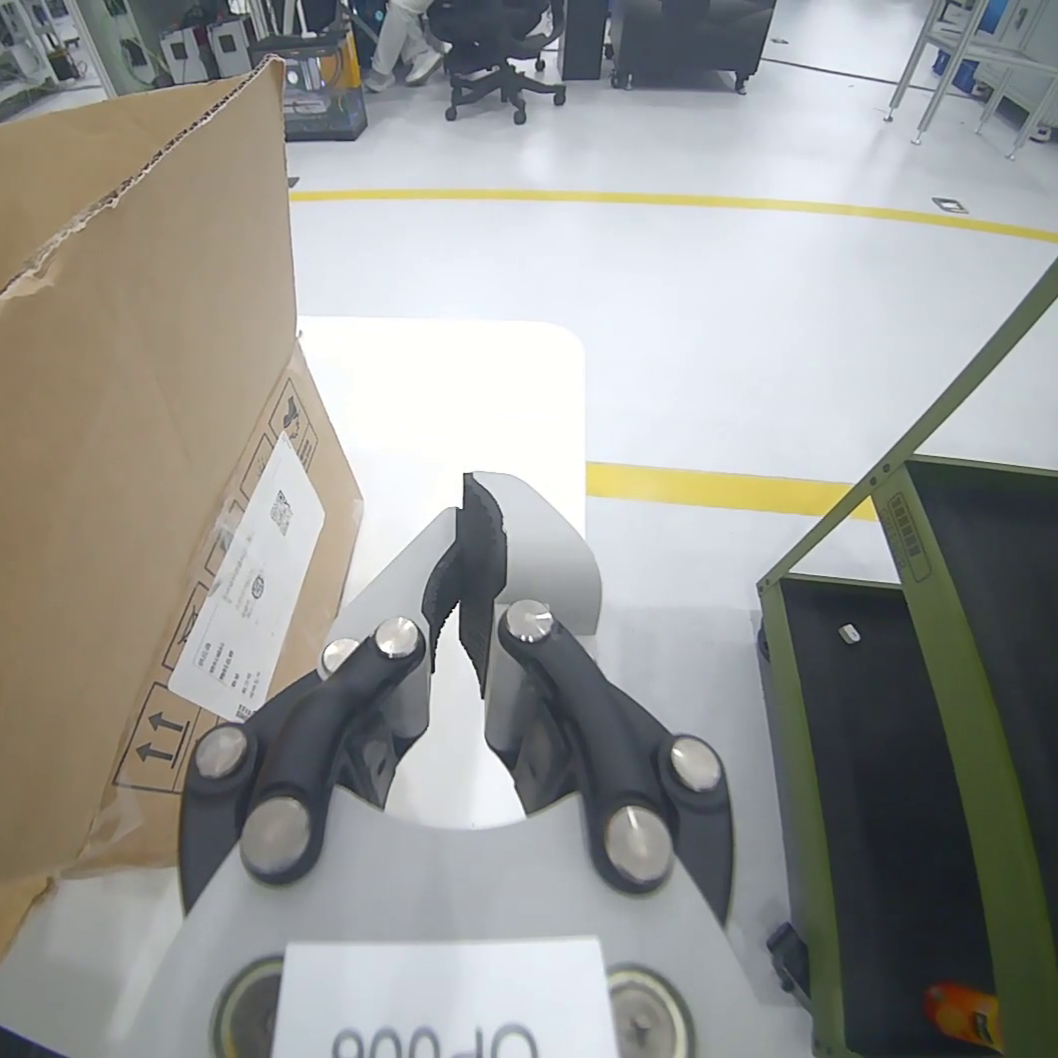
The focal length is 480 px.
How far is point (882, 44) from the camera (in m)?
2.967
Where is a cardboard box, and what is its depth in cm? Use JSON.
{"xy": [96, 380], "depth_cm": 10.1}
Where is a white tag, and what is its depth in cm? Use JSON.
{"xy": [501, 997], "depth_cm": 4.6}
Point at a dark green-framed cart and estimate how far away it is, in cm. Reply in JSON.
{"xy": [951, 739], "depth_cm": 43.0}
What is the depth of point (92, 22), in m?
2.382
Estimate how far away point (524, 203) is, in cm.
190.8
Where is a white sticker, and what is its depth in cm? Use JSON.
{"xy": [229, 655], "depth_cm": 21.4}
